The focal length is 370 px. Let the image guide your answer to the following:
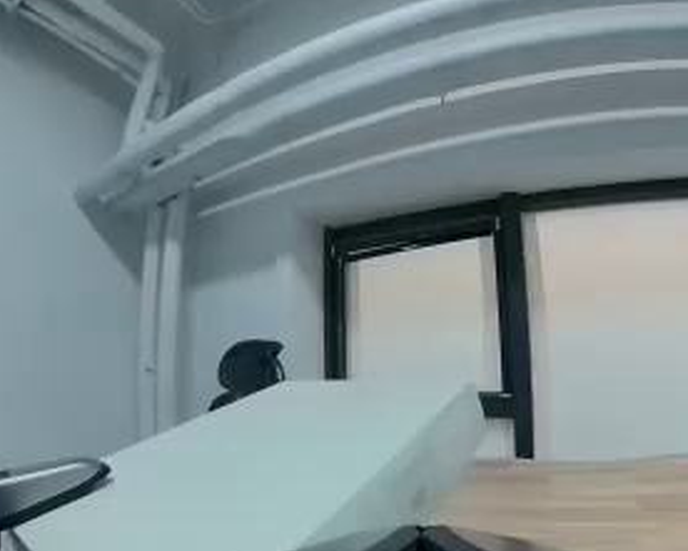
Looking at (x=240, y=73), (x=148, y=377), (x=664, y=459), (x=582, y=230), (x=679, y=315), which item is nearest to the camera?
(x=664, y=459)

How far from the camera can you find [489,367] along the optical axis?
143.4 centimetres

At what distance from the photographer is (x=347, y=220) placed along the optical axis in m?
1.888

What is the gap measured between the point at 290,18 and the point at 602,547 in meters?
2.524

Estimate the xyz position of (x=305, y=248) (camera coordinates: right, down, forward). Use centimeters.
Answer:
(-18.1, -12.8, 180.3)

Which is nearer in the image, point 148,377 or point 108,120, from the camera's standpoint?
point 148,377

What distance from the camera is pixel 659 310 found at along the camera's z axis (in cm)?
112.0

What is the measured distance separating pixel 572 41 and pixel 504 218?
0.725 m

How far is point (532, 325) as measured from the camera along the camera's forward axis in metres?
1.377

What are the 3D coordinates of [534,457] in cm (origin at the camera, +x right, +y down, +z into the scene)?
(72.4, 70.3, 122.4)

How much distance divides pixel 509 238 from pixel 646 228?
571 mm

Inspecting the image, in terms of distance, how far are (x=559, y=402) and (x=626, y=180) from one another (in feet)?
3.120

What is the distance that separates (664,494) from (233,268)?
191.9 cm

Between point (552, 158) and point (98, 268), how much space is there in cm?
224.6

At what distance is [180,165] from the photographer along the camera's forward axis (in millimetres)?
1730

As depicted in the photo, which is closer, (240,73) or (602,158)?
(602,158)

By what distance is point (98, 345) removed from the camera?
6.260 ft

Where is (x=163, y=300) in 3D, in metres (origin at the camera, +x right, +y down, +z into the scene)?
(-0.885, 0.103, 1.839)

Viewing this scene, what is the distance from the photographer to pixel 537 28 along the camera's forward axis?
97.1cm

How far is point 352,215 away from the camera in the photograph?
183.8 cm

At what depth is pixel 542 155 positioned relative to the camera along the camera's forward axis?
1.238 meters

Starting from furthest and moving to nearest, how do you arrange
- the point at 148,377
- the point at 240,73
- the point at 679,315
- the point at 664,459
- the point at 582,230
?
the point at 240,73
the point at 148,377
the point at 582,230
the point at 679,315
the point at 664,459

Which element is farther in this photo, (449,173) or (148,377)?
(148,377)
